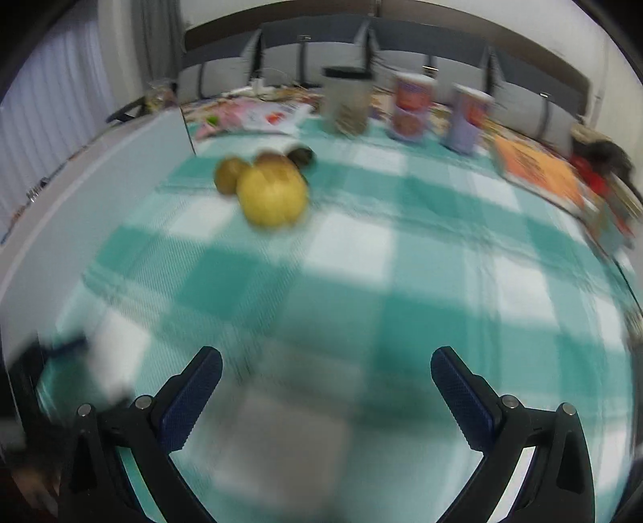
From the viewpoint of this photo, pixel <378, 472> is 0.111 meters away.
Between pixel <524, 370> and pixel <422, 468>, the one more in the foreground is pixel <422, 468>.
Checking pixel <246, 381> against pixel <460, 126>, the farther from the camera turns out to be pixel <460, 126>.
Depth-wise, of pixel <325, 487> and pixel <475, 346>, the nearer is pixel <325, 487>.
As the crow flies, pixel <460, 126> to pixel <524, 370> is 0.359 meters.
